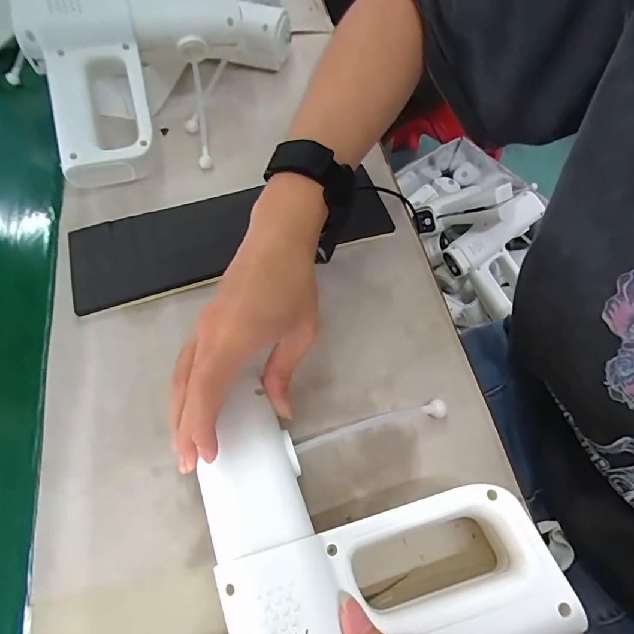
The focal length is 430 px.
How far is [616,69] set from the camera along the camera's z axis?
0.795 ft

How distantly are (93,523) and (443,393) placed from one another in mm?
273

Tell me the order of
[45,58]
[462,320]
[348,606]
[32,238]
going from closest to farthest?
1. [348,606]
2. [45,58]
3. [462,320]
4. [32,238]

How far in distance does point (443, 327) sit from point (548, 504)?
9.03 inches

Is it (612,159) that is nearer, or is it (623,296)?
(612,159)

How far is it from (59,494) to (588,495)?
0.436 meters

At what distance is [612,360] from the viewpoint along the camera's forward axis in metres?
0.325

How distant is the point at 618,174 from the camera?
264 millimetres

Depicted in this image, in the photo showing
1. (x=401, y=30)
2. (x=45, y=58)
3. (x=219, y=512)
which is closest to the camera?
(x=219, y=512)

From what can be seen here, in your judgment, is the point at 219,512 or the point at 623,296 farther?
the point at 623,296

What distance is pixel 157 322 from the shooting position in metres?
0.371

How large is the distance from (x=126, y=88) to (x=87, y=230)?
168mm

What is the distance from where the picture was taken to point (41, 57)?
39.9 centimetres

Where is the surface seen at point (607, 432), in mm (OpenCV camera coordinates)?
(236, 94, 346)

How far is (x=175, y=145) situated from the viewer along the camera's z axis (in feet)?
1.562

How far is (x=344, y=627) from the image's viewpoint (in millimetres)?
221

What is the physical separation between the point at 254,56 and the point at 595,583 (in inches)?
25.64

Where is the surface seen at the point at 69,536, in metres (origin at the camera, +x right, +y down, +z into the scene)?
(-0.171, 0.151, 0.295)

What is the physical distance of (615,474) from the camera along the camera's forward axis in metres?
0.349

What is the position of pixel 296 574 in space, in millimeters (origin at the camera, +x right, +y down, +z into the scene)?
(-11, 141, 234)

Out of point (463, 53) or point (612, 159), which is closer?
point (612, 159)

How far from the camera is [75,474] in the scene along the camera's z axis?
1.029ft

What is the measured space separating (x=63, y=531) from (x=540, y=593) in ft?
0.994
